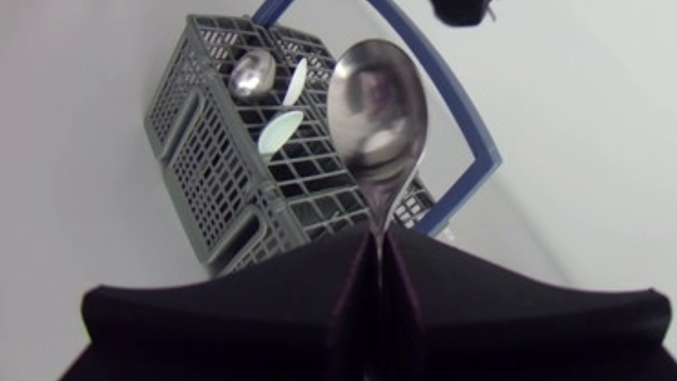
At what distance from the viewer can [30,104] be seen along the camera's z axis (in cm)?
27.3

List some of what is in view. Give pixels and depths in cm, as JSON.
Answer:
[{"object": "spoon", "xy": [374, 113], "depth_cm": 10.4}]

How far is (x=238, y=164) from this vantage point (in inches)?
10.14

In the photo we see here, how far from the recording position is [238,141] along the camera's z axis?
0.250m

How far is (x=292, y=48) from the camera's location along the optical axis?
1.142 feet

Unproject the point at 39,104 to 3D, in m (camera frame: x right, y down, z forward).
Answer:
(-0.256, -0.058, 0.280)

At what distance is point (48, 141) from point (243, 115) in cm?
17.2

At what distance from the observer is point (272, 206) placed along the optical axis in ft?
0.759

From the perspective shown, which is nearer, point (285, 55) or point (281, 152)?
point (281, 152)

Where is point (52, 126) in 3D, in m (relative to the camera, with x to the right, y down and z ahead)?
(-0.238, -0.041, 0.281)

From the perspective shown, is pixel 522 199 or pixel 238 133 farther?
pixel 522 199

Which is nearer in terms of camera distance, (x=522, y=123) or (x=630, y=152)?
(x=630, y=152)

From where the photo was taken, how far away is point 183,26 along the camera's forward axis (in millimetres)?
461

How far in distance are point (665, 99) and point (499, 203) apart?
36.1 centimetres

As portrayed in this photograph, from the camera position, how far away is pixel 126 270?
26.8 centimetres

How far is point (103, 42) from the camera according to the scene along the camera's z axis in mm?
362

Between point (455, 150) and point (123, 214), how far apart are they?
0.597m

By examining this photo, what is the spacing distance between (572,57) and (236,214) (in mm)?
661
